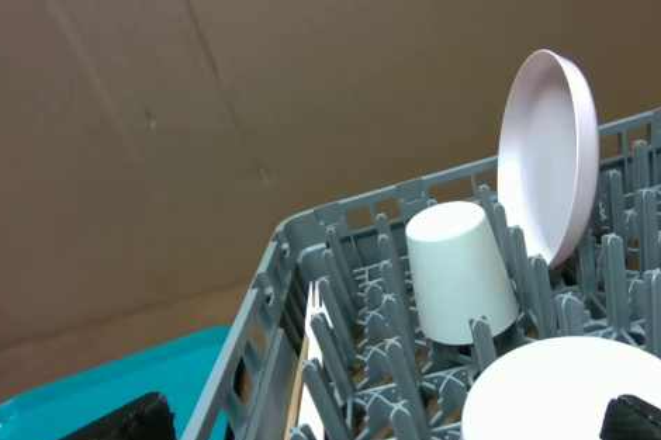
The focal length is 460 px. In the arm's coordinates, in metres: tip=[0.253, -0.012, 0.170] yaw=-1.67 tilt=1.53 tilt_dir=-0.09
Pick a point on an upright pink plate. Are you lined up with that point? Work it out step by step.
Upright pink plate: at (550, 148)
Going straight down, the gripper lands: below the picture
Gap right in the picture ≈ 0.125 m
Gap up in the picture ≈ 0.321 m
Picture right, in the arm's axes = (cos(yaw), sin(yaw)) = (cos(-1.67), sin(-1.67)) = (-0.099, -0.995)
Picture up, in the arm's axes = (-sin(yaw), cos(yaw)) = (0.995, -0.099)
Move = gap right * picture right + gap up * picture up = 0.125 * (-0.099, -0.995) + 0.321 * (0.995, -0.099) = (0.307, -0.156) m
New position = tip + move = (0.253, -0.012) + (0.307, -0.156) = (0.560, -0.168) m
Length of the move = sqrt(0.307^2 + (-0.156)^2) = 0.344 m
Lined up (within 0.02 m)? 0.344 >= 0.02, so no
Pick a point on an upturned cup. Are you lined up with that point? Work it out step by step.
Upturned cup: at (460, 274)
Going straight down, the gripper lands: below the picture
Gap right in the picture ≈ 0.023 m
Gap up in the picture ≈ 0.195 m
Picture right, in the arm's axes = (cos(yaw), sin(yaw)) = (cos(-1.67), sin(-1.67)) = (-0.099, -0.995)
Picture up, in the arm's axes = (-sin(yaw), cos(yaw)) = (0.995, -0.099)
Move = gap right * picture right + gap up * picture up = 0.023 * (-0.099, -0.995) + 0.195 * (0.995, -0.099) = (0.192, -0.042) m
New position = tip + move = (0.253, -0.012) + (0.192, -0.042) = (0.445, -0.054) m
Length of the move = sqrt(0.192^2 + (-0.042)^2) = 0.197 m
Lined up (within 0.02 m)? 0.197 >= 0.02, so no
